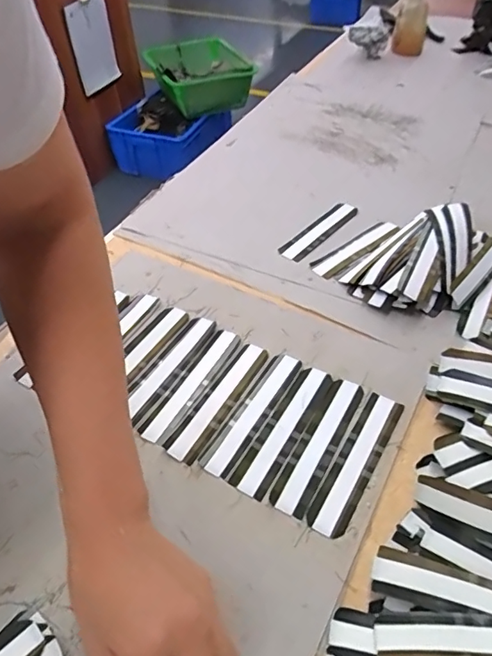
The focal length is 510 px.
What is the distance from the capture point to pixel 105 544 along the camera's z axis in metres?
0.29

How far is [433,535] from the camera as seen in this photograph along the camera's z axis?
37.1cm

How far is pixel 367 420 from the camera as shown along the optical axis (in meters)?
0.45

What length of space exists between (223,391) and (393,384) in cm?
15.7

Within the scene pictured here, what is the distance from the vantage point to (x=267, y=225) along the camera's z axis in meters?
0.67

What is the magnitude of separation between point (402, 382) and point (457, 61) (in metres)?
0.83

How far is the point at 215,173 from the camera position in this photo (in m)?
0.75

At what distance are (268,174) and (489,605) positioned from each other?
0.61m

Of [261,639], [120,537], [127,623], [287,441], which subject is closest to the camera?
[127,623]

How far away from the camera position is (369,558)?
0.37m

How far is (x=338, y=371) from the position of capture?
483mm

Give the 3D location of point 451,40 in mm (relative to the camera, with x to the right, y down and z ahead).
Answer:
(463, -646, 1141)

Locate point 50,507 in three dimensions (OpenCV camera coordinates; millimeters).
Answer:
(-151, 140, 399)

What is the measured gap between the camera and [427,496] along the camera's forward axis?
1.263 feet

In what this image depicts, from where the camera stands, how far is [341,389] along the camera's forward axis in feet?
1.56

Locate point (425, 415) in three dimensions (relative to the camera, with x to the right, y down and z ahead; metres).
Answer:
(0.161, 0.079, 0.452)

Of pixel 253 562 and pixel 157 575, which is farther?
pixel 253 562

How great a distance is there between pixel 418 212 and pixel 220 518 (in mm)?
455

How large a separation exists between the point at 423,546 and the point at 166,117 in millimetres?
2093

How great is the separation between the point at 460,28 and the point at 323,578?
120.5 centimetres

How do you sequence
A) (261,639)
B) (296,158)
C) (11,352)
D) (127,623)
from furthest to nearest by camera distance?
(296,158), (11,352), (261,639), (127,623)

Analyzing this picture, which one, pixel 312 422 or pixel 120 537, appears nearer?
pixel 120 537
